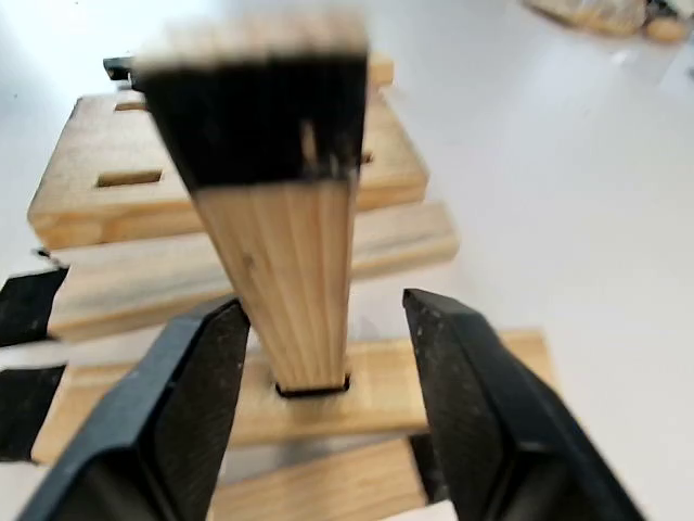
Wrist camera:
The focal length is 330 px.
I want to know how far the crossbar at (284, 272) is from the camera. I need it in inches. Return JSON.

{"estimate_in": 2.8}

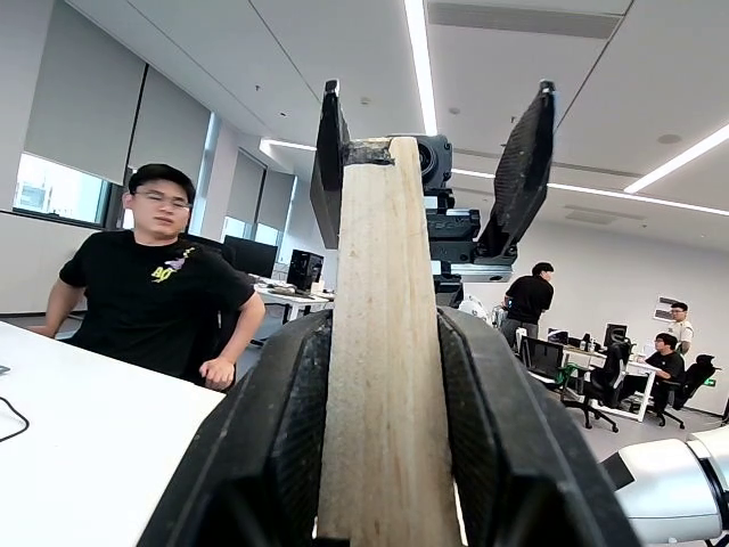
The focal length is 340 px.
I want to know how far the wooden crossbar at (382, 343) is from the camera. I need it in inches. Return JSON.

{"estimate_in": 3.2}

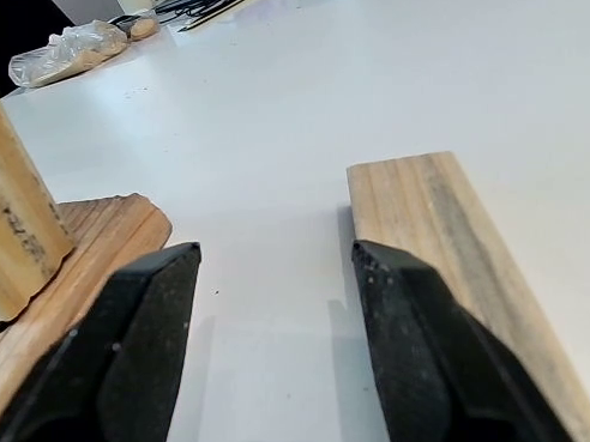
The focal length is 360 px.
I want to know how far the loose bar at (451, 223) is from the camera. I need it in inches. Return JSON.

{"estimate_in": 4.4}

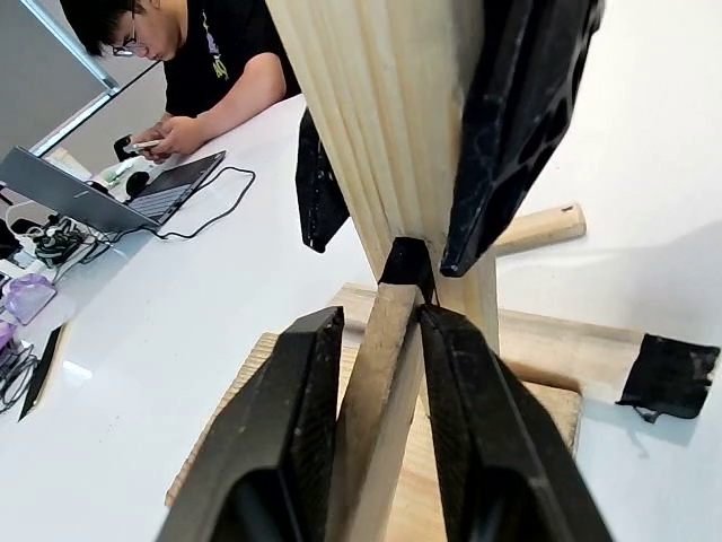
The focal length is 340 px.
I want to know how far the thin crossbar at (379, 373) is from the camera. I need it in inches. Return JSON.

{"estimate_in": 3.4}

